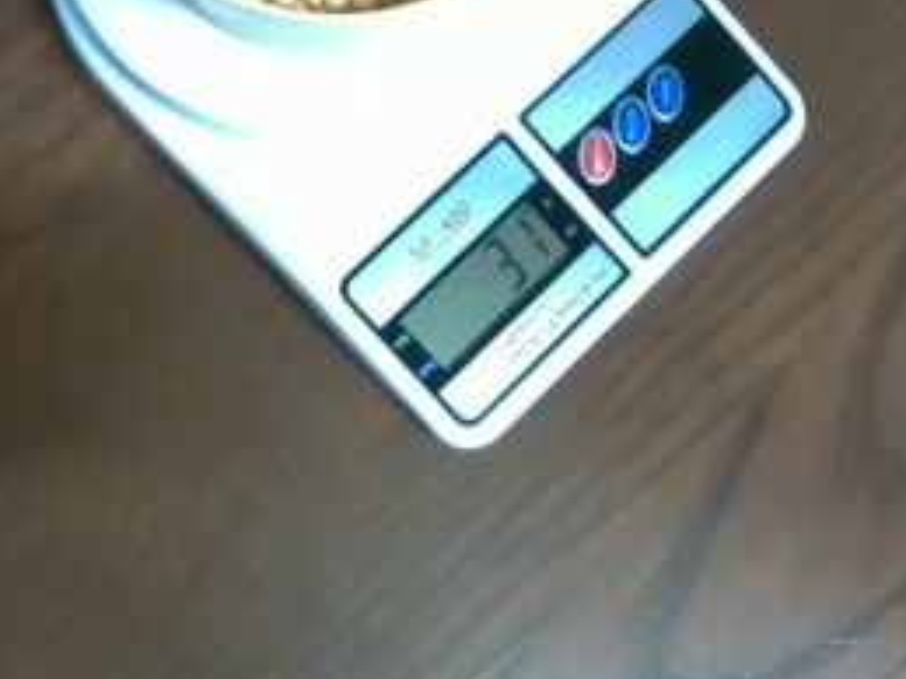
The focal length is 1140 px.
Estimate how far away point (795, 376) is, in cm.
34.7
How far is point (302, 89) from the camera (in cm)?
31.2
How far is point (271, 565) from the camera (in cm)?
33.1
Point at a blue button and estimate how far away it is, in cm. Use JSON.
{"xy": [662, 89], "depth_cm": 33.6}
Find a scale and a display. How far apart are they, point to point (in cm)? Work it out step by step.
Scale: at (470, 173), depth ~ 32.6 cm
Display: at (515, 257), depth ~ 32.7 cm
Gap in the image plane ~ 2.7 cm
Depth gap = 32.7 - 32.6 = 0.1 cm
Total distance = sqrt(gap in the image plane**2 + depth gap**2) = sqrt(2.7**2 + 0.1**2) = 2.7 cm
